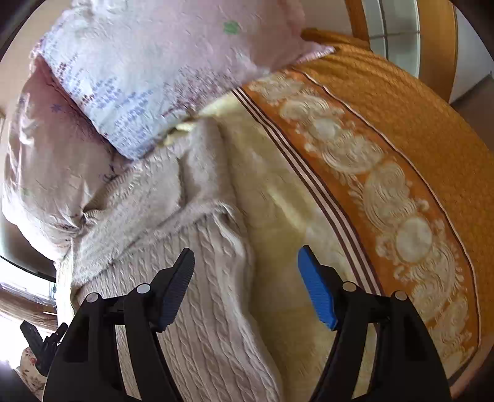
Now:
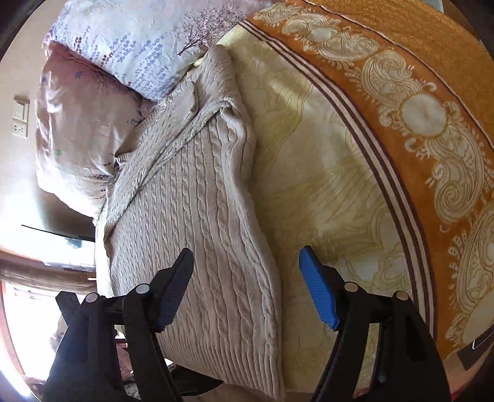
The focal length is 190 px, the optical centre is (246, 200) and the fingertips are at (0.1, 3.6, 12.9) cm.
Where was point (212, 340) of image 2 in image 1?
out of view
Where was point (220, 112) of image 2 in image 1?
[212, 215]
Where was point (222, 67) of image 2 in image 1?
[215, 154]
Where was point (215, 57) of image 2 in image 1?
[206, 136]
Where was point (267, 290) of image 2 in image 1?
[272, 388]
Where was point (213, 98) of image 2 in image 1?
[206, 196]
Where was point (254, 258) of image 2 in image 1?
[258, 366]
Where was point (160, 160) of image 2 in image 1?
[138, 244]
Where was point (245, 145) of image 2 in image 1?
[247, 269]
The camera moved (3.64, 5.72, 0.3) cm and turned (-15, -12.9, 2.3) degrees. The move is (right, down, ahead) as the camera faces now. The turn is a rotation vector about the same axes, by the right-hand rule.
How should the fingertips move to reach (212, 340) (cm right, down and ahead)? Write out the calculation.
Same point in image 1: out of view, so can't triangulate
Depth by eye ≈ 13.4 cm
Right of the camera ≈ -3.0 cm
Down from the camera ≈ 12.5 cm
From the fingertips = (right, down, depth) - fingertips = (-3.0, 12.5, 13.4) - (0.1, 3.6, 12.9) = (-3.1, 8.9, 0.5) cm
Between the fingers? no
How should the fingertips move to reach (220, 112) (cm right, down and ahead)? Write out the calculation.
Same point in image 1: (212, 215)
Lens distortion: too large to triangulate
Depth by eye ≈ 18.8 cm
Right of the camera ≈ -2.8 cm
Down from the camera ≈ -9.5 cm
From the fingertips = (right, down, depth) - fingertips = (-2.8, -9.5, 18.8) - (0.1, 3.6, 12.9) = (-2.9, -13.1, 5.9) cm
Between the fingers? no
